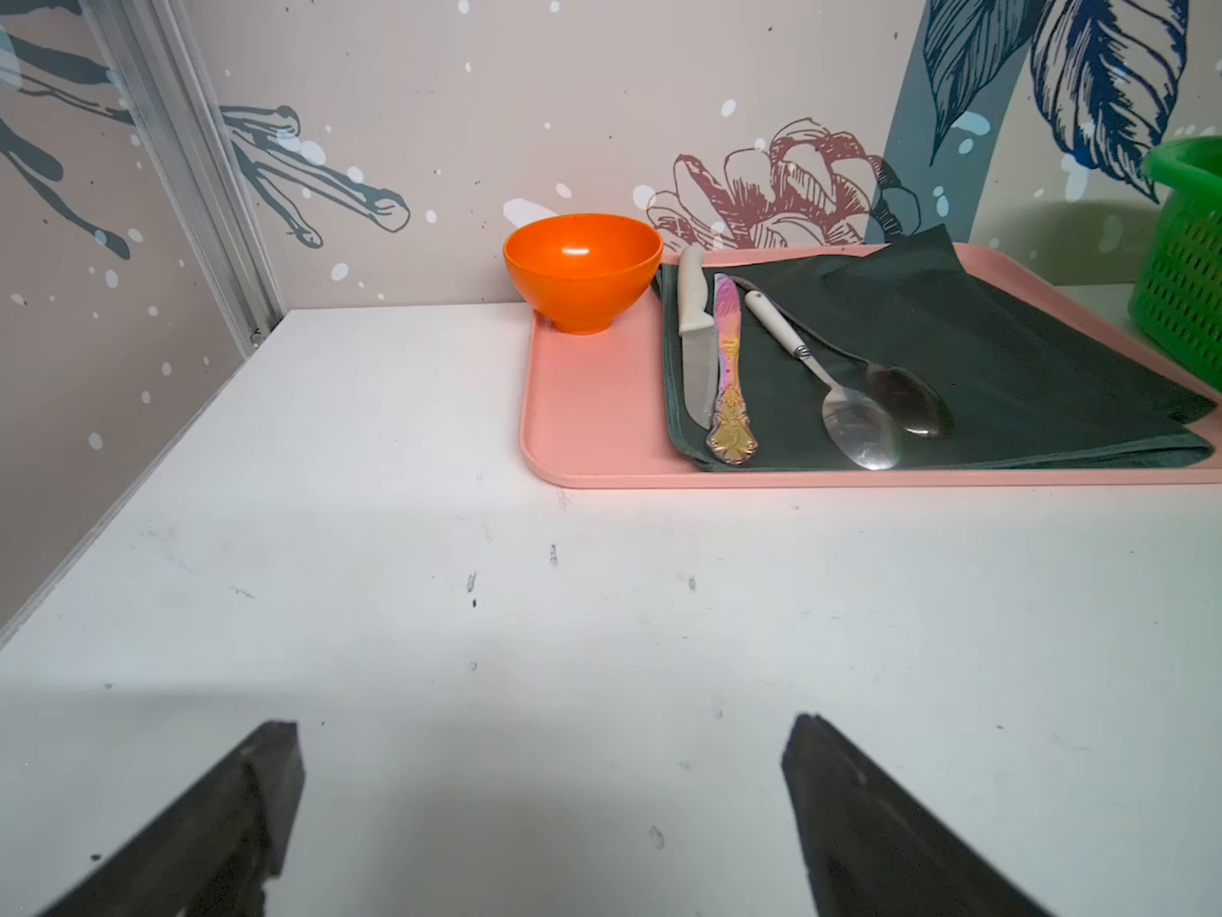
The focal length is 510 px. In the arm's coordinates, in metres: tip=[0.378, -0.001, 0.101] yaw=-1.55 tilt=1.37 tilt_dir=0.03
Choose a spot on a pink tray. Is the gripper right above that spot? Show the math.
Pink tray: at (595, 437)
Where the gripper would land: (559, 889)
Error right in the picture ≈ 0.026 m
Error up in the picture ≈ 0.194 m
Picture right, in the arm's axes = (cos(yaw), sin(yaw)) = (cos(-1.55), sin(-1.55)) = (0.021, -1.000)
Picture up, in the arm's axes = (-sin(yaw), cos(yaw)) = (1.000, 0.021)
Move = error right × picture right + error up × picture up = 0.026 × (0.021, -1.000) + 0.194 × (1.000, 0.021) = (0.195, -0.022) m
Goal = tip + move = (0.378, -0.001) + (0.195, -0.022) = (0.573, -0.023) m
Length of the move = √(0.195² + (-0.022)²) = 0.196 m
Lined up (within 0.02 m)? 0.196 ≥ 0.02, so no
